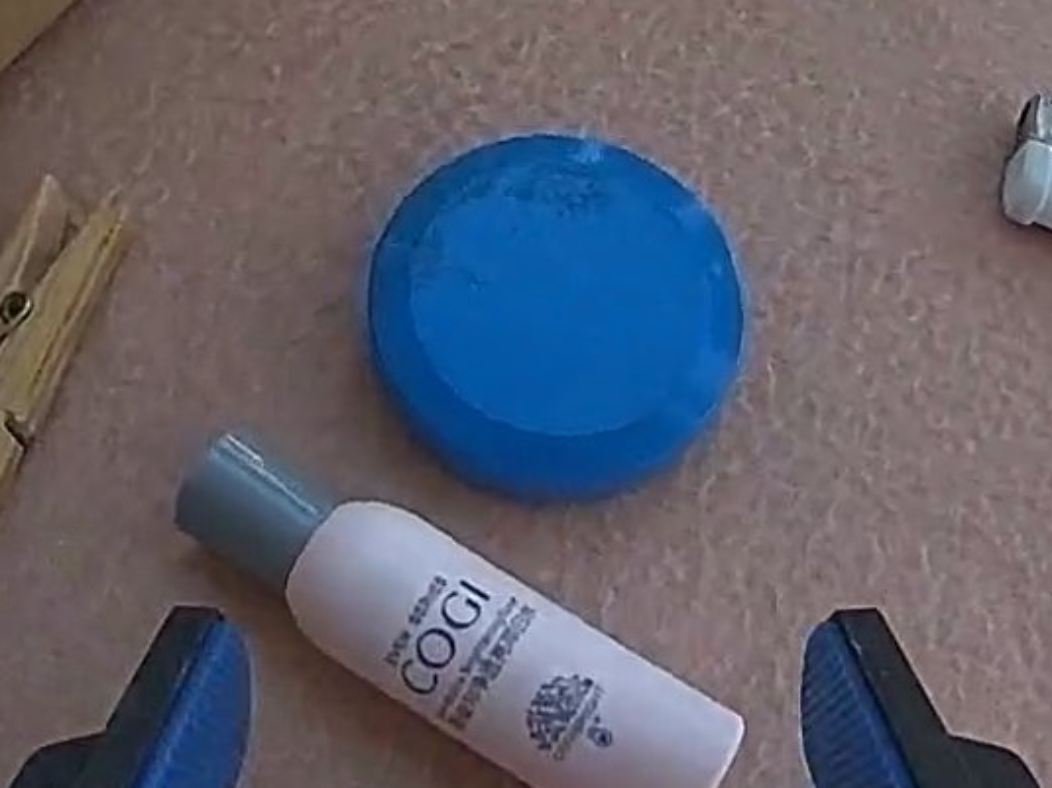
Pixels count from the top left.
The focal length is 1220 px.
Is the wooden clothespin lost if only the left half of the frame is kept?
no
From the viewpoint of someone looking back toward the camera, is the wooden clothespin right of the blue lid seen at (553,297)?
yes
